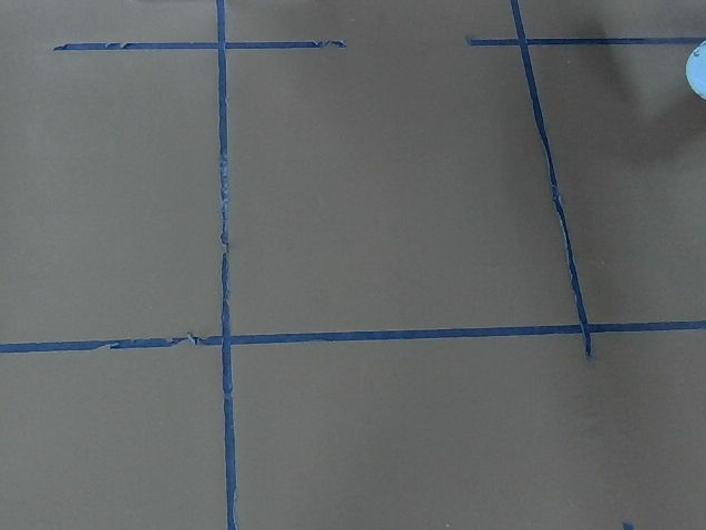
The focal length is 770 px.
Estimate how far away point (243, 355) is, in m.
0.83
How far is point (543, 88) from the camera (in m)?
0.99
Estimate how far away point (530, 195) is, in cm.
92.4
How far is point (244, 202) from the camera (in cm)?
90.4
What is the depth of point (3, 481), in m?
0.77
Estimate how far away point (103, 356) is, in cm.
82.1
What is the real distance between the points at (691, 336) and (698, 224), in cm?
15.0
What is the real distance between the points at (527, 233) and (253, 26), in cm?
44.2
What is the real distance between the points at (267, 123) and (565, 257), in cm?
39.1
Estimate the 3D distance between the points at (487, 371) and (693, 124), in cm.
44.3
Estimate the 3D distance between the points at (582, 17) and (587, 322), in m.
0.44
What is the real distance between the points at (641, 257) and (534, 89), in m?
0.26
